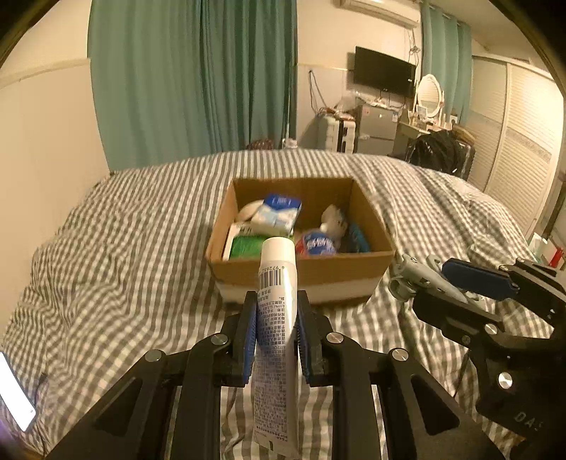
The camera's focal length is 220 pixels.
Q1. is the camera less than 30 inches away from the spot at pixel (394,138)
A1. No.

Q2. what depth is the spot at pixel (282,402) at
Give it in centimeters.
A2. 7.7

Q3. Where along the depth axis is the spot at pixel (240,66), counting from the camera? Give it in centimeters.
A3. 164.7

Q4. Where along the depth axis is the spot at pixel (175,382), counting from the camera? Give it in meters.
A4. 0.062

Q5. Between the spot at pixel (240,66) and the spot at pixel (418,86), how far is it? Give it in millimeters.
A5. 1922

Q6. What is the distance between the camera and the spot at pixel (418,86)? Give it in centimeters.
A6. 151.6

